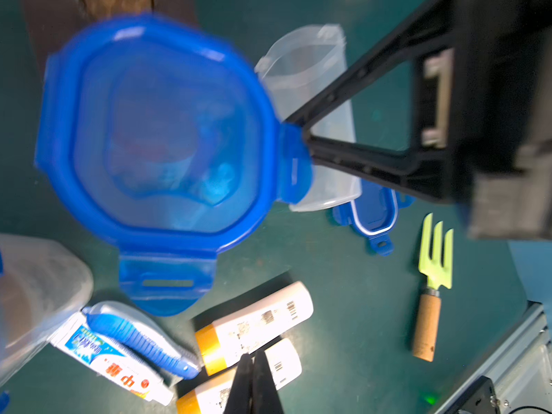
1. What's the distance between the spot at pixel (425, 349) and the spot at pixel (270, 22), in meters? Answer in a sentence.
The Euclidean distance from the spot at pixel (425, 349) to the spot at pixel (270, 22) measures 0.422 meters.
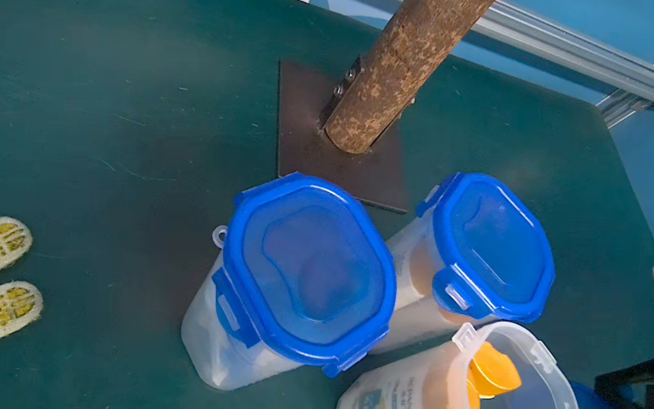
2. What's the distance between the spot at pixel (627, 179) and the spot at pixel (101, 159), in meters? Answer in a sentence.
The Euclidean distance from the spot at pixel (627, 179) to the spot at pixel (101, 159) measures 0.726 meters.
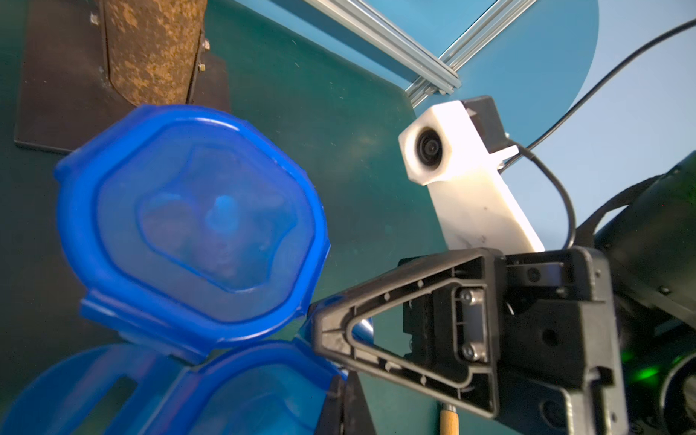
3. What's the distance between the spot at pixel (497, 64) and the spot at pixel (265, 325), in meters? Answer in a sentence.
The Euclidean distance from the spot at pixel (497, 64) to the spot at pixel (265, 325) measures 0.610 meters.
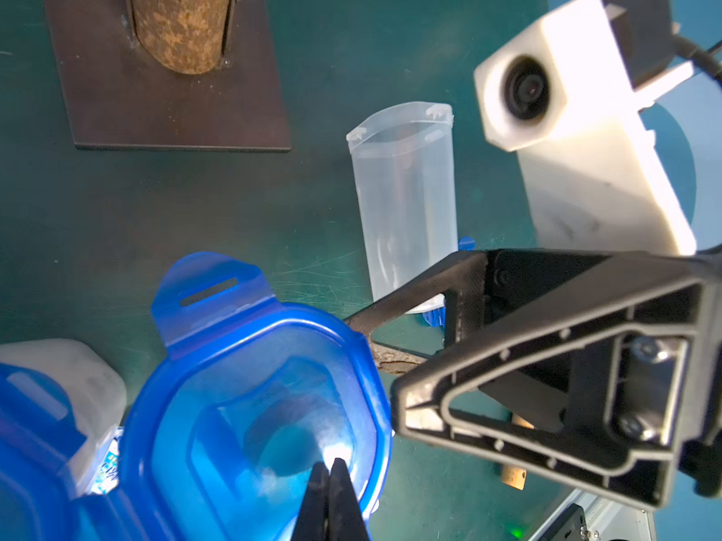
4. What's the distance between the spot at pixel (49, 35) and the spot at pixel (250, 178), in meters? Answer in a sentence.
The Euclidean distance from the spot at pixel (49, 35) to the spot at pixel (250, 178) measures 0.132 meters.
